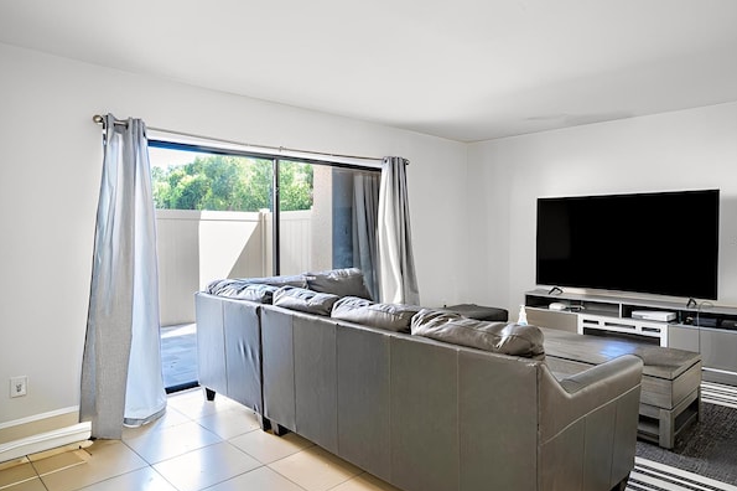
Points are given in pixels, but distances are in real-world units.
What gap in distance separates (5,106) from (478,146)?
4.83 meters

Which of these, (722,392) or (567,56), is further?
(722,392)

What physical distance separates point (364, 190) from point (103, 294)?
2.86 metres

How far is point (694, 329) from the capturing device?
3.99 meters

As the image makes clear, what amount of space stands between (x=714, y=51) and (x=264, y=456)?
370 cm

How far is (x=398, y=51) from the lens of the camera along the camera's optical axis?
118 inches

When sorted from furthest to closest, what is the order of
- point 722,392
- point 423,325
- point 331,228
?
1. point 331,228
2. point 722,392
3. point 423,325

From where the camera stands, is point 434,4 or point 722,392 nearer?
point 434,4

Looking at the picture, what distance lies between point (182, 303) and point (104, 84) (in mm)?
1747

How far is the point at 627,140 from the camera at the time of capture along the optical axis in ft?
15.8

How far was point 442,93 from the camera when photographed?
3.93 meters

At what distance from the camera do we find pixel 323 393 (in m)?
2.50

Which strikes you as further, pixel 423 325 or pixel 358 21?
pixel 358 21

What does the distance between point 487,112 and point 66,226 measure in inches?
141

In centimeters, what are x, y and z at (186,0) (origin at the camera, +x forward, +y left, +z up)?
(235, 89, 119)

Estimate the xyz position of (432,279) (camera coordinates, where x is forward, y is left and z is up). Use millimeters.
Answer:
(5835, -789, -415)

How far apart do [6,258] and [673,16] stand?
3.99 meters

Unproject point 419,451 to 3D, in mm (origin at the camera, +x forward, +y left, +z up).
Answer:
(2034, -216, -874)

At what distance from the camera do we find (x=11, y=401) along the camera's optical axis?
2.90 m

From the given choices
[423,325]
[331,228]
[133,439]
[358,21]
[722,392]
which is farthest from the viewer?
[331,228]

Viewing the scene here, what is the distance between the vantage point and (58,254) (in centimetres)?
308

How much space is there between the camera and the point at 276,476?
2.51 metres

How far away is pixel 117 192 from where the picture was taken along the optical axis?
321cm
